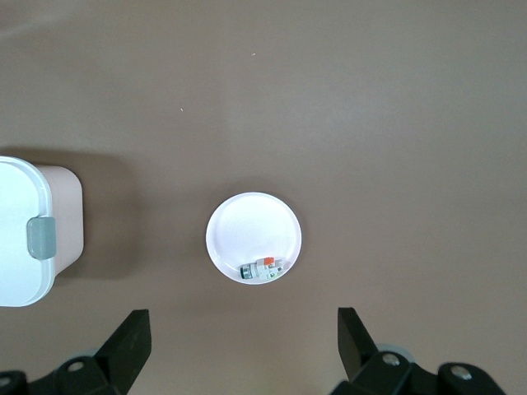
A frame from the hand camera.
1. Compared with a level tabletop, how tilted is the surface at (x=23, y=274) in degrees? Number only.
1
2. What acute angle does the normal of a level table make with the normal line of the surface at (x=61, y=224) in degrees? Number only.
72
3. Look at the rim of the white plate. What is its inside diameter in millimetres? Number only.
167
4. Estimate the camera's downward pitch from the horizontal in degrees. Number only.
81
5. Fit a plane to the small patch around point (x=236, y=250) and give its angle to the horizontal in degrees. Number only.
2
